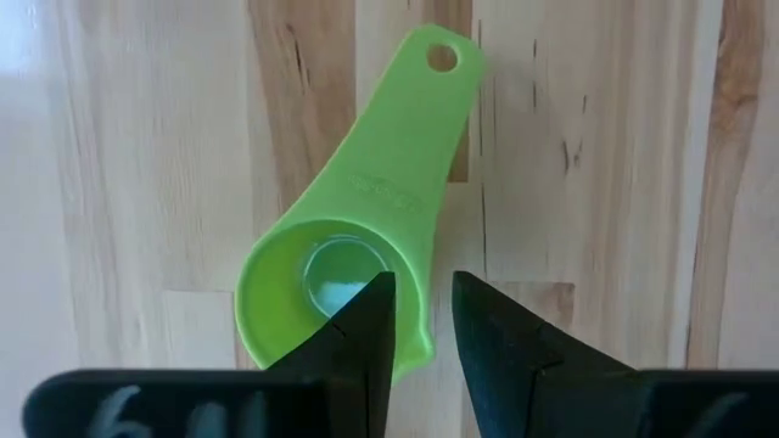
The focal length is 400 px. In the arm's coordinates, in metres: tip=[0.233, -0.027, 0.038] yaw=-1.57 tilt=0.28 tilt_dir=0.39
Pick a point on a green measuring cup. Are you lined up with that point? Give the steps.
Green measuring cup: at (356, 230)
Where the gripper would land: (429, 276)
Gap right in the image ≈ -0.025 m
Gap up in the image ≈ 0.014 m
Image right, in the arm's axes = (cos(yaw), sin(yaw)) = (cos(-1.57), sin(-1.57)) = (0.001, -1.000)
Image up, in the arm's axes = (-sin(yaw), cos(yaw)) = (1.000, 0.001)
Move = gap right × image right + gap up × image up = -0.025 × (0.001, -1.000) + 0.014 × (1.000, 0.001) = (0.014, 0.025) m
New position = tip + move = (0.233, -0.027) + (0.014, 0.025) = (0.247, -0.002) m
Distance to move = √(0.014² + 0.025²) = 0.029 m
Lined up (within 0.02 m)? 0.029 ≥ 0.02, so no
